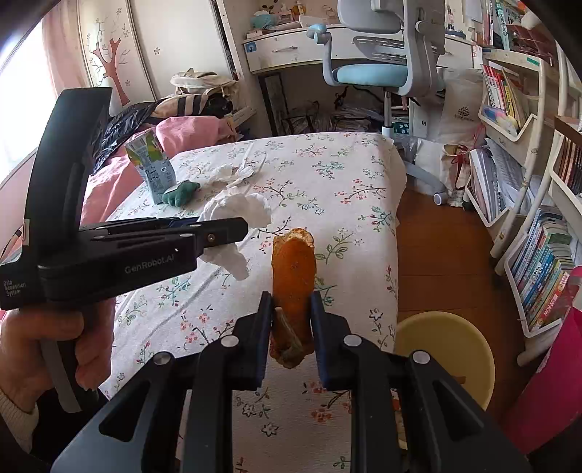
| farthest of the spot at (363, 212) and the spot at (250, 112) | the spot at (250, 112) |
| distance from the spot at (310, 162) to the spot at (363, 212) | 14.2 cm |
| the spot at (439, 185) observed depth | 77.2 cm |
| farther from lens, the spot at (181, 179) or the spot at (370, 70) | the spot at (370, 70) |
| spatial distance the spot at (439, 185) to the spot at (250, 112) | 97.4 cm |
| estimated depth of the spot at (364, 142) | 33.1 cm |
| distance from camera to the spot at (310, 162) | 31.4 cm |
